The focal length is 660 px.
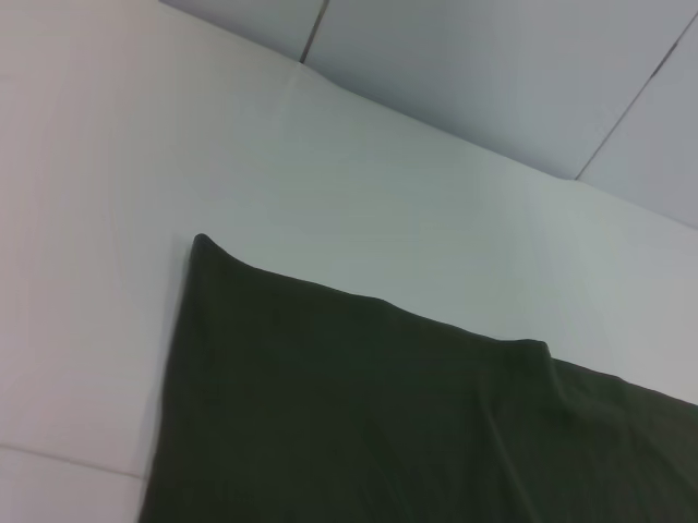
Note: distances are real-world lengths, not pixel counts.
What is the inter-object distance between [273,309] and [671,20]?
587 millimetres

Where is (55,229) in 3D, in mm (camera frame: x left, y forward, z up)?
(163, 382, 21)

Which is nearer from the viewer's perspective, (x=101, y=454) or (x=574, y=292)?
(x=101, y=454)

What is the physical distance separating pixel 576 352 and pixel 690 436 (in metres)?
0.097

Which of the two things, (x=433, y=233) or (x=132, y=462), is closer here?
(x=132, y=462)

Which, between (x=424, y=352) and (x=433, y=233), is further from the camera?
(x=433, y=233)

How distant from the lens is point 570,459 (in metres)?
0.412

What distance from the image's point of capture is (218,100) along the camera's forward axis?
23.35 inches

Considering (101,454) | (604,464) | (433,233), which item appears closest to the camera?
(101,454)

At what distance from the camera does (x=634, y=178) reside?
2.755 ft

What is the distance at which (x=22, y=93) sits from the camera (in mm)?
473

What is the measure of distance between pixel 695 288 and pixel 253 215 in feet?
1.680

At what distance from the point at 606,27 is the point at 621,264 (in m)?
0.259

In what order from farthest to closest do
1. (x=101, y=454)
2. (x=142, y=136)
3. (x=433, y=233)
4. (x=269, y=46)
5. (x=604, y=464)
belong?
(x=269, y=46) → (x=433, y=233) → (x=142, y=136) → (x=604, y=464) → (x=101, y=454)

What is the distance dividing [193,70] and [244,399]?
382mm

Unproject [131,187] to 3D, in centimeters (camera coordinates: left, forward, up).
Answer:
(13.9, 44.2, 5.2)

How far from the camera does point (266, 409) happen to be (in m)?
0.342

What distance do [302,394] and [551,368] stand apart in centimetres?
20.8

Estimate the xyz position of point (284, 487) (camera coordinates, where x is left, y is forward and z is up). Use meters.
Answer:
(0.027, 0.311, -0.104)

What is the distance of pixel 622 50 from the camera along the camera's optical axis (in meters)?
0.742

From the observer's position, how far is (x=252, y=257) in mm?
439

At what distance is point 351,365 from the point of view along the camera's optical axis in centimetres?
39.5

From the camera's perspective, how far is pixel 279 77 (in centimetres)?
69.2
